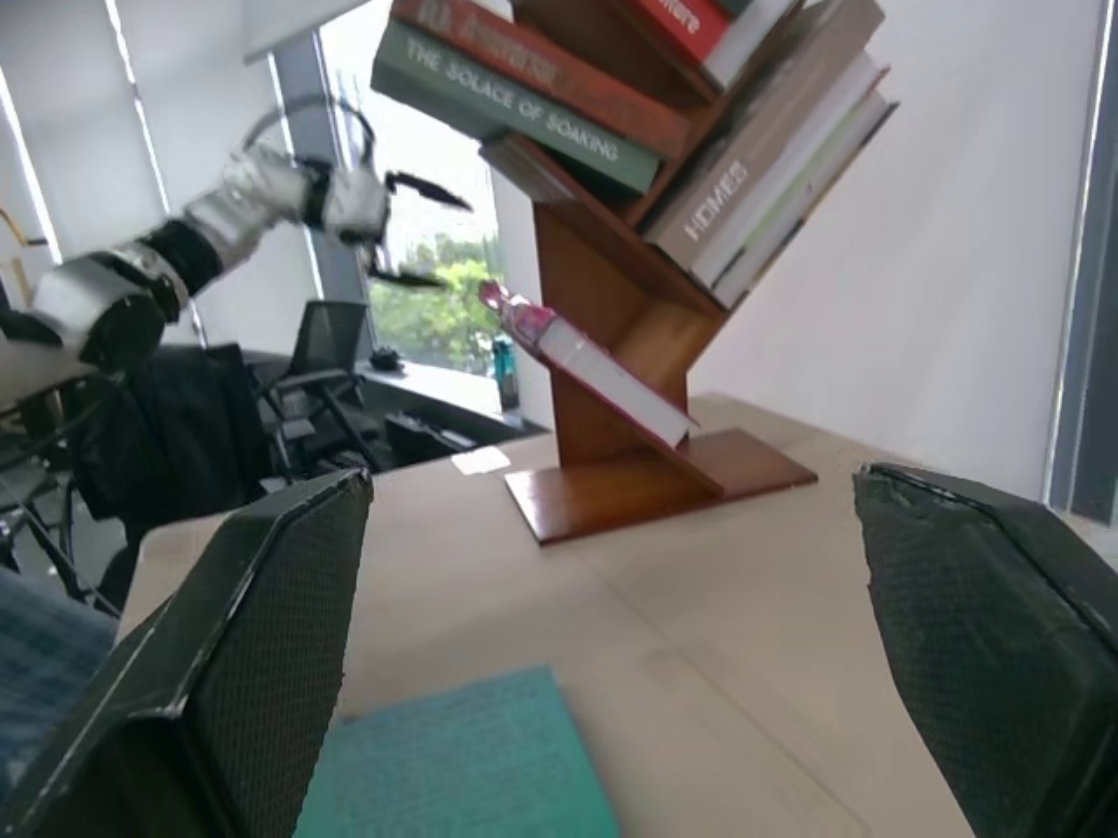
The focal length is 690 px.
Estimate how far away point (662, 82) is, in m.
0.551
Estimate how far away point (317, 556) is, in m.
0.080
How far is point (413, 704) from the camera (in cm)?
39.6
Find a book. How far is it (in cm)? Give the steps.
Pixel: (425, 74)
Opposite edges: (377, 50), (649, 186)
Apparent size = sqrt((649 - 377)^2 + (186 - 50)^2) = 304 px
True size ≈ 22.6 cm
Distance from the camera = focal length * true size / apparent size = 690 * 22.6 / 304 = 51.3 cm
